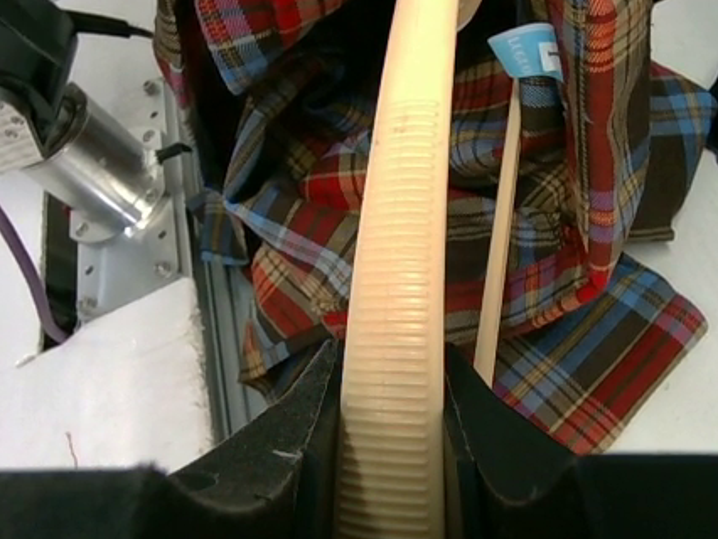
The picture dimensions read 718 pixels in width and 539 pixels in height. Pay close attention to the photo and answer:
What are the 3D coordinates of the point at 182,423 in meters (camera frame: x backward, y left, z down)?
(-0.377, 0.100, 0.087)

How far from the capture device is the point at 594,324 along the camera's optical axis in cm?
30.0

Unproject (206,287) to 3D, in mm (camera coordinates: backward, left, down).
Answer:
(-426, 99, 11)

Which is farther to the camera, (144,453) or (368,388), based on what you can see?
(144,453)

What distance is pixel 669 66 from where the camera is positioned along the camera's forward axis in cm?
36.1

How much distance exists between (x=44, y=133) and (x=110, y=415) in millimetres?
168

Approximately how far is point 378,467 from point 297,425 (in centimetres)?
1.5

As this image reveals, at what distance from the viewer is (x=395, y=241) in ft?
0.38

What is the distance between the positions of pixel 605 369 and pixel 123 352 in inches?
11.22

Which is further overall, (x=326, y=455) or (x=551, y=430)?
(x=551, y=430)

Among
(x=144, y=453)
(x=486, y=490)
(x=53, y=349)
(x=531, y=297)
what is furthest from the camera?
(x=53, y=349)

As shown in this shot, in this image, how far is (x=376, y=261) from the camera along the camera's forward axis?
11.4 cm

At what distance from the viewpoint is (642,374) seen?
0.29 metres

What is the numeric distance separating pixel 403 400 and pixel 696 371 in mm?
234

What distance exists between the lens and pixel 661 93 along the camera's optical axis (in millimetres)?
317

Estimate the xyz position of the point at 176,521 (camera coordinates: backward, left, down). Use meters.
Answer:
(-0.042, 0.012, 0.016)

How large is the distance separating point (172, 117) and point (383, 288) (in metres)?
0.44

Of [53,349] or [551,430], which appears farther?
[53,349]

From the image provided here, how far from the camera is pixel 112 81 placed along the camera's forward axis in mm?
557

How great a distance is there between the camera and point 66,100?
1.285ft

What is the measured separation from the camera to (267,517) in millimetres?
63

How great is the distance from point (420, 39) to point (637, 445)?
22.7cm

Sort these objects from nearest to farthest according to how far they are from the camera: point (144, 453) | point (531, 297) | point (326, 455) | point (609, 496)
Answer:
point (609, 496), point (326, 455), point (531, 297), point (144, 453)
